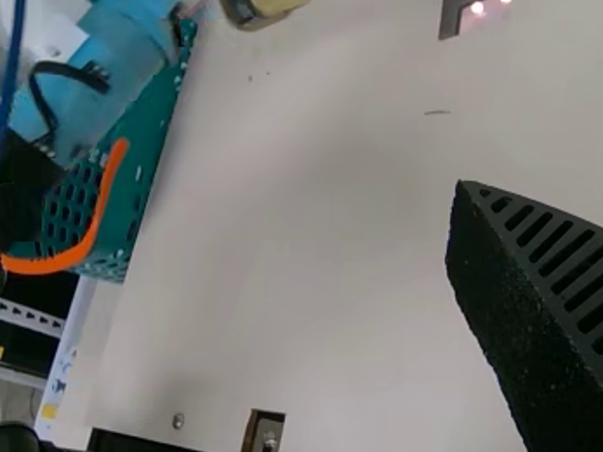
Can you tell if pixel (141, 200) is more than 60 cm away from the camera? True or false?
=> True.
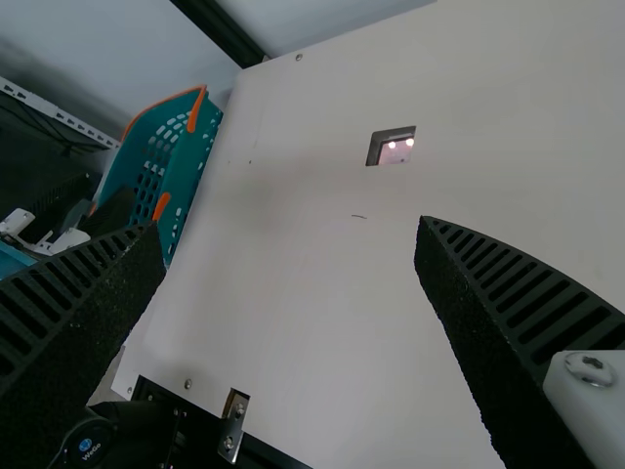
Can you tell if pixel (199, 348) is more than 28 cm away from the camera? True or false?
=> True.
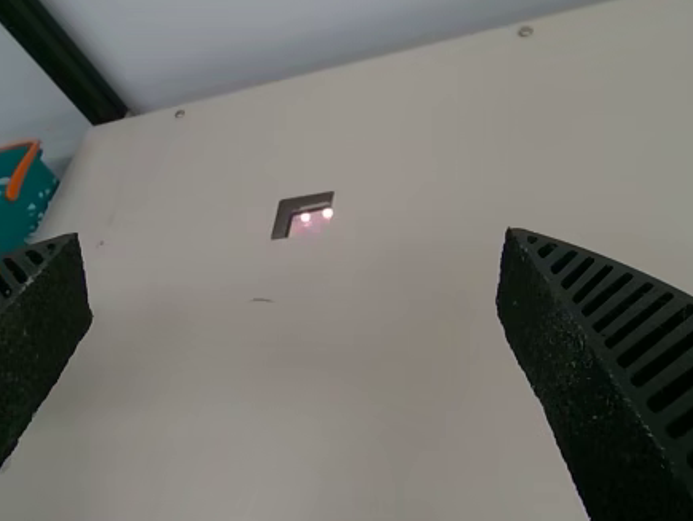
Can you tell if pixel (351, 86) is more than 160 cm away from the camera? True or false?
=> False.
